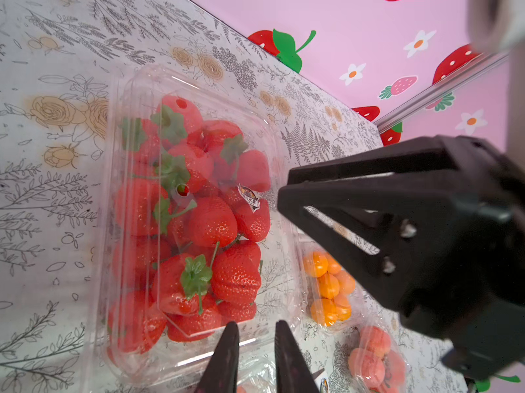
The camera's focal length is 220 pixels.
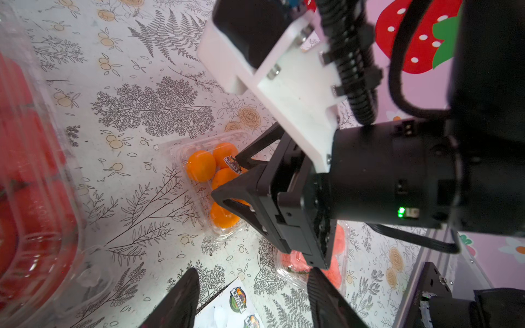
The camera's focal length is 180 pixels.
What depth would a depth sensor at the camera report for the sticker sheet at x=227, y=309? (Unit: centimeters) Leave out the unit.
17.9
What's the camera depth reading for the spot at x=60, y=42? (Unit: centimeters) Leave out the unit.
19.7
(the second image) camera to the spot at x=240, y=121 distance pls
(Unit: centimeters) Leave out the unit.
27.3
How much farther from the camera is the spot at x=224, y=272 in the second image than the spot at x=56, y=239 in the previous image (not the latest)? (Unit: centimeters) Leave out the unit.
3.5
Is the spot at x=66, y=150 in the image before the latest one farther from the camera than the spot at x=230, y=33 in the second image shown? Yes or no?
Yes.
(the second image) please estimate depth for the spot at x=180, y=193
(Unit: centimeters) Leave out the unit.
19.9
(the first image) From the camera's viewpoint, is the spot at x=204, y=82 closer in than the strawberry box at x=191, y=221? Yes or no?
No.
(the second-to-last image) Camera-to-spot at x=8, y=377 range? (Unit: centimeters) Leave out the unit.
12.2
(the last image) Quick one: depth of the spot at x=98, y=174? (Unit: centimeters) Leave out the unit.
17.1
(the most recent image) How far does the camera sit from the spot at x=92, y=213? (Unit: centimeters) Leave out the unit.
16.0
